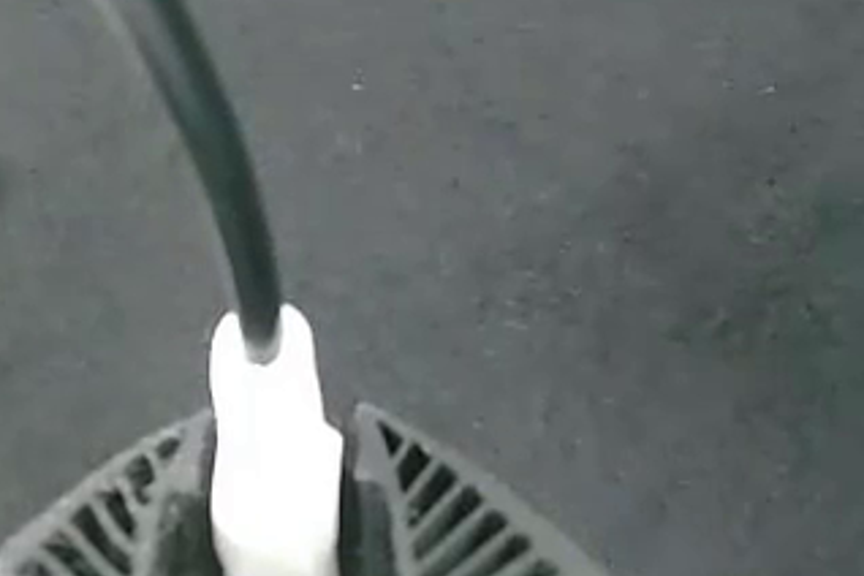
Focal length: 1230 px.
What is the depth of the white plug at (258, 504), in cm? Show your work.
Physical size ≈ 1.3 cm
Opposite edges: (210, 504), (338, 504)
Apparent size = 338 - 210 = 128 px
Depth = focal length · physical size / apparent size = 1230 · 1.3 / 128 = 12.5 cm
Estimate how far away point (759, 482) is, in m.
0.215
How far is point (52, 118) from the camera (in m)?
0.296
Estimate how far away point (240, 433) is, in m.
0.124
